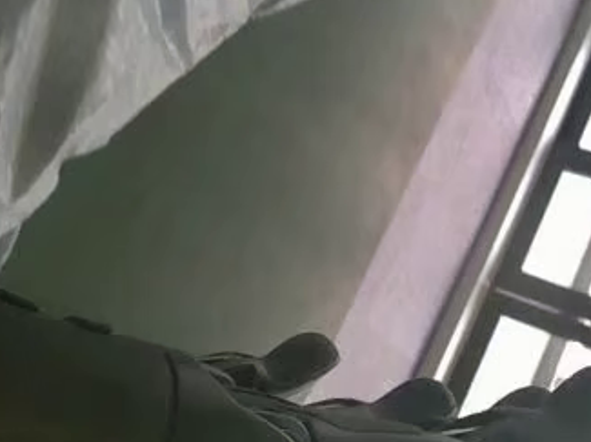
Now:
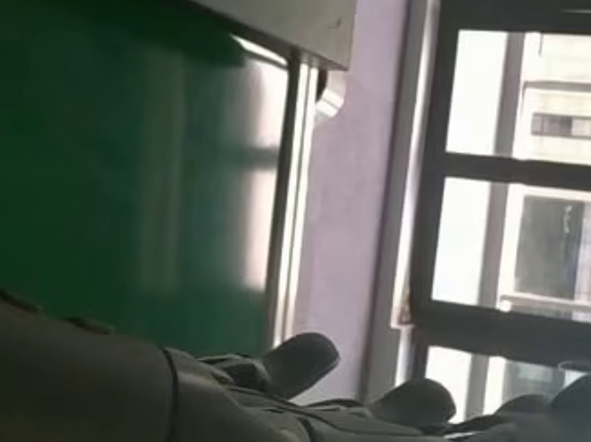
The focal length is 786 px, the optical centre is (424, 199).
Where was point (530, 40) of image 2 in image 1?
[570, 348]
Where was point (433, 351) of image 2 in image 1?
out of view
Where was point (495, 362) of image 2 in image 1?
out of view
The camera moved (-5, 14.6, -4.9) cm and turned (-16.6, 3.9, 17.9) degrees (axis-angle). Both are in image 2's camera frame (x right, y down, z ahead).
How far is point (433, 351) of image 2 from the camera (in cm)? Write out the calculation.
In image 1: out of view, so can't triangulate
Estimated depth ~ 269.8 cm
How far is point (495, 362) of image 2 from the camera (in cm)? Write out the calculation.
In image 1: out of view, so can't triangulate
Estimated depth ~ 263.6 cm
